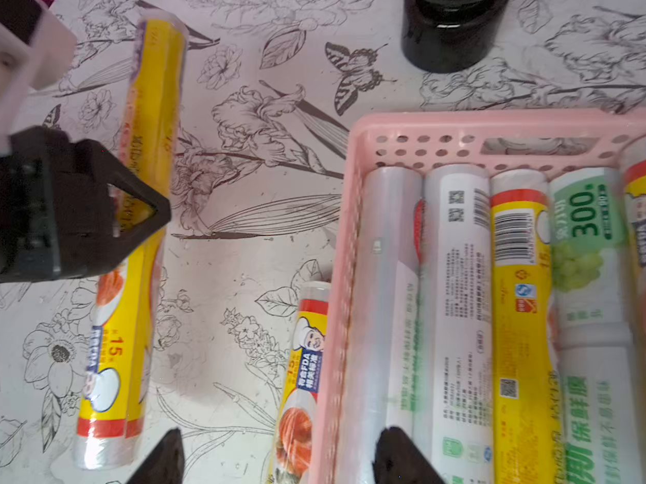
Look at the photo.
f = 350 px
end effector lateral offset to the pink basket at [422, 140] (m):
0.102 to the right
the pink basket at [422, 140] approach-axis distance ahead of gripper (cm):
20.3
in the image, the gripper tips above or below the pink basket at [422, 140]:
below
